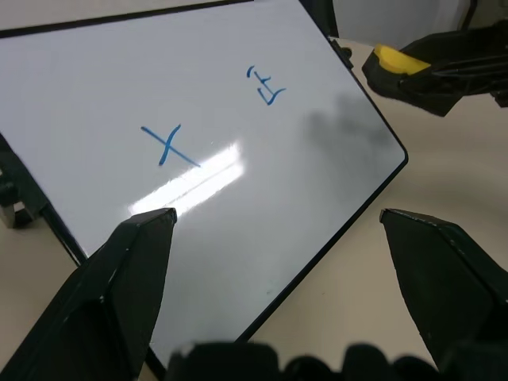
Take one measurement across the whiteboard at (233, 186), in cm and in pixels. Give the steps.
Physical span ≈ 19.8 cm
Opposite edges: (118, 22), (297, 276)
Span in the image = √((297 - 118)² + (276 - 22)²) = 311 px
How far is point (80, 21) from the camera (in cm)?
18.5
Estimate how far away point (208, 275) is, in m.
0.167
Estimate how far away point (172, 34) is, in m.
0.214
